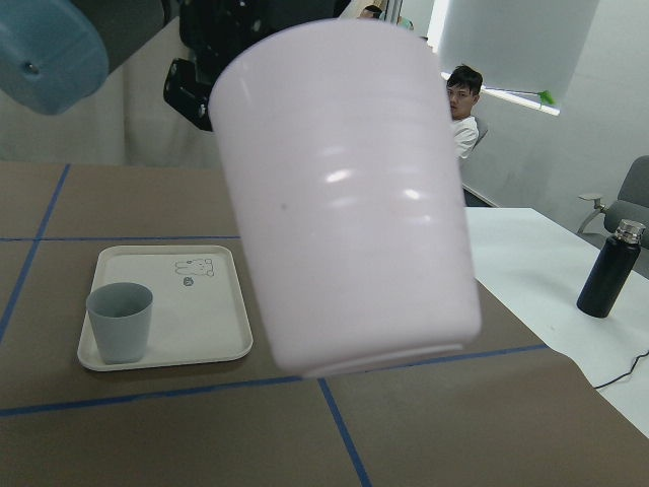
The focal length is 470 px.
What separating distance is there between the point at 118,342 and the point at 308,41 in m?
0.519

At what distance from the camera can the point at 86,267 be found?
2.559ft

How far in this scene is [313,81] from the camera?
15.8 cm

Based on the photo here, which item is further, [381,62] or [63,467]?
[63,467]

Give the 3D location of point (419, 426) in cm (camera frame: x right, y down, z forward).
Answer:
(11.5, 22.8, 57.8)

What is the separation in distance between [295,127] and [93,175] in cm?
112.0

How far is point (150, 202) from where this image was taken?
1035 millimetres

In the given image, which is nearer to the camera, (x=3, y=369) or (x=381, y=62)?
(x=381, y=62)

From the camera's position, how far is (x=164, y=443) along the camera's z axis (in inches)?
19.86

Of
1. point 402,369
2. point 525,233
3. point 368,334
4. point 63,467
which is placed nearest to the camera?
point 368,334

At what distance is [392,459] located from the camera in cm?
53.0

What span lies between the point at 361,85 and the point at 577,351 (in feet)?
3.192

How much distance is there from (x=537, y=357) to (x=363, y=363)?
26.72 inches

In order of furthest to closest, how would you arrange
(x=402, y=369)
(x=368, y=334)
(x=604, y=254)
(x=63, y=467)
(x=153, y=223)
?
(x=604, y=254), (x=153, y=223), (x=402, y=369), (x=63, y=467), (x=368, y=334)

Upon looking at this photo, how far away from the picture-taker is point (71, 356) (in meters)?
0.597

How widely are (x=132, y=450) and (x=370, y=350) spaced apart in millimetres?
445

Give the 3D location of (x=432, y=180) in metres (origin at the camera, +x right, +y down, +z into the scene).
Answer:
(0.037, -0.022, 0.163)

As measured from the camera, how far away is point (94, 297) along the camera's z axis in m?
0.578

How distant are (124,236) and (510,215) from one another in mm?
1231

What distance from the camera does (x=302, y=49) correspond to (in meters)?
0.160

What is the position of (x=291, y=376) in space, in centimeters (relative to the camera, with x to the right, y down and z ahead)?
(-4.5, 17.9, 62.3)

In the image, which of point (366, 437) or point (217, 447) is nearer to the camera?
point (217, 447)

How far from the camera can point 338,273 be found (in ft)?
0.497
